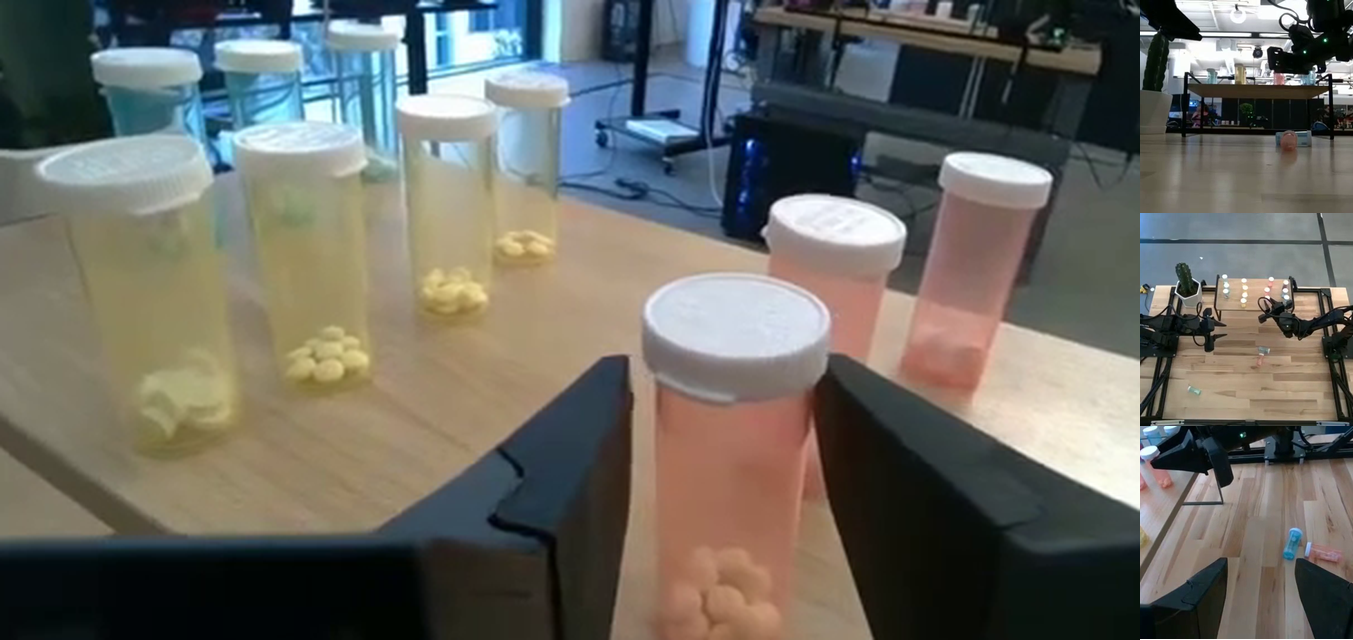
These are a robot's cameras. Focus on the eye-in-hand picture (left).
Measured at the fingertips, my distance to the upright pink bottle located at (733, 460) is 0.5 in.
